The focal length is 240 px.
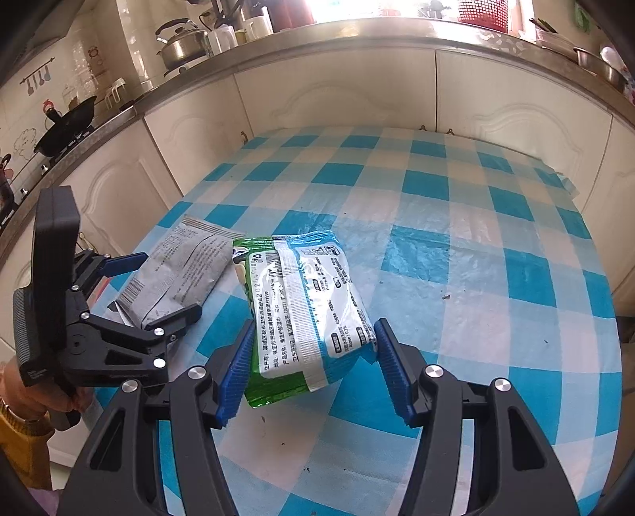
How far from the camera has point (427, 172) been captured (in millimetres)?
275

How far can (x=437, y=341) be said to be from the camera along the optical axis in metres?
0.14

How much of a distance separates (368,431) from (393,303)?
0.297 feet

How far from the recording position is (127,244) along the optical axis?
24.30 inches

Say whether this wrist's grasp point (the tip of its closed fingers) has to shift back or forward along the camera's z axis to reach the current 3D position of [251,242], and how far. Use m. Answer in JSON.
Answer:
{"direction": "forward", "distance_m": 0.028}

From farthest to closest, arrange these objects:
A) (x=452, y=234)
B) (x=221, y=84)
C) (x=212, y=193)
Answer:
(x=221, y=84), (x=212, y=193), (x=452, y=234)

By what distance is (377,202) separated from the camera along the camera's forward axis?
0.808 ft

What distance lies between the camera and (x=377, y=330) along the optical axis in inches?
4.32

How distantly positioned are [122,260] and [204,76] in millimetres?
465

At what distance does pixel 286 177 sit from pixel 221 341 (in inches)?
9.02

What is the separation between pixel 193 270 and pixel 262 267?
104mm

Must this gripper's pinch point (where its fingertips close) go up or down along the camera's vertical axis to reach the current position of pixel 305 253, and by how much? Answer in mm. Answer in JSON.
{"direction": "up", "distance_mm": 43}

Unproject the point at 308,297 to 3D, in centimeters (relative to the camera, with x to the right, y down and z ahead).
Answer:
(-0.5, 1.7, 12.3)

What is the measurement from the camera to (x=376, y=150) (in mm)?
332

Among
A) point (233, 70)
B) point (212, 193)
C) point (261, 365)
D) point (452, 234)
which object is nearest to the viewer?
point (261, 365)

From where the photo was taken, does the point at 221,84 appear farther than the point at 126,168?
No

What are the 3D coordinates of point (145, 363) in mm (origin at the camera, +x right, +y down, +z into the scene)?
(-100, 58, 106)

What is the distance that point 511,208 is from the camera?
0.696 feet

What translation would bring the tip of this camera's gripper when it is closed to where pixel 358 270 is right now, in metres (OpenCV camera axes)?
(0.030, -0.031, 0.064)

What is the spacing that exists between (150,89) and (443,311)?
1269 mm

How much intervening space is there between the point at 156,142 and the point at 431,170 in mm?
813

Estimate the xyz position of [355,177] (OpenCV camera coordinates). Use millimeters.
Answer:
(45, -105, 286)

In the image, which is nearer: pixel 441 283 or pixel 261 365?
pixel 261 365

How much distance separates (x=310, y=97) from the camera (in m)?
0.40

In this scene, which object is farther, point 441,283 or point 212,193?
point 212,193

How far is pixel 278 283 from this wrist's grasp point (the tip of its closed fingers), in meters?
0.03

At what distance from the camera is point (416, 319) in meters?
0.16
